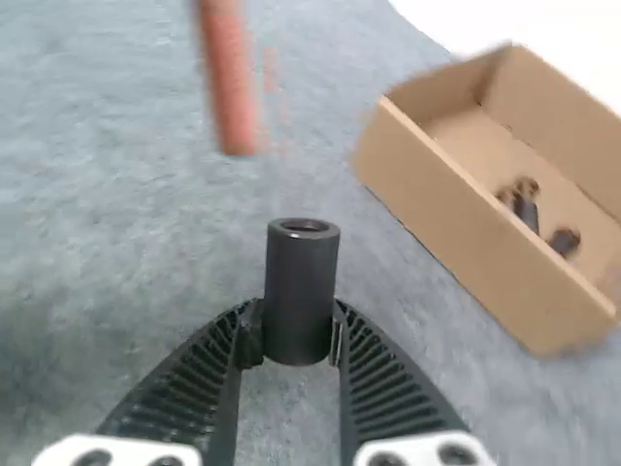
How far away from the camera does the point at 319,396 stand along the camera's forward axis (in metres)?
0.237

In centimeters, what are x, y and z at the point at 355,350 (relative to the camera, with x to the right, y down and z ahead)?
(0.9, 2.9, 10.7)

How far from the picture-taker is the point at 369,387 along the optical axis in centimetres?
9.4

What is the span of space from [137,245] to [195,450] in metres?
0.205

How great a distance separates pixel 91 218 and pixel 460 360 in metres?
0.238

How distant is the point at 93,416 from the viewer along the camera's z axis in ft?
0.674

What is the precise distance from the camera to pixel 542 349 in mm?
274

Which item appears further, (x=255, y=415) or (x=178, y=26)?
(x=178, y=26)

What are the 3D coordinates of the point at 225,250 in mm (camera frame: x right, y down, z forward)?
(-58, 11, 270)

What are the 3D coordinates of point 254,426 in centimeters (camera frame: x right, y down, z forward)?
(-3.3, 9.7, 22.1)

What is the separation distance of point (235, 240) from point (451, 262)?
5.78 inches

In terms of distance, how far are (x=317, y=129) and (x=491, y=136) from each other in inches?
6.63

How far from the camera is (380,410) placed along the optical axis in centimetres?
8.7

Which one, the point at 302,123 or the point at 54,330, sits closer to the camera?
the point at 54,330

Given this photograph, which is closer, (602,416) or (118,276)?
(118,276)

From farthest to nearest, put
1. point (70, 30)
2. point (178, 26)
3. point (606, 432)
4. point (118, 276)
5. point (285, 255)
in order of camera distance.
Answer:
point (178, 26) > point (70, 30) > point (606, 432) > point (118, 276) > point (285, 255)

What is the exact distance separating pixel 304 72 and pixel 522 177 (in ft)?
0.676

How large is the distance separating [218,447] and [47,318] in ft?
0.602

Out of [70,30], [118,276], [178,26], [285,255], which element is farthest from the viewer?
[178,26]

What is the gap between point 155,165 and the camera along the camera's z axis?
29.2 centimetres

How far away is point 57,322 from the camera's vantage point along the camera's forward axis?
22.3 centimetres

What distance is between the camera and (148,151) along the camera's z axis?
0.973 feet

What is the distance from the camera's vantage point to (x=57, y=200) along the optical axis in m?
0.259
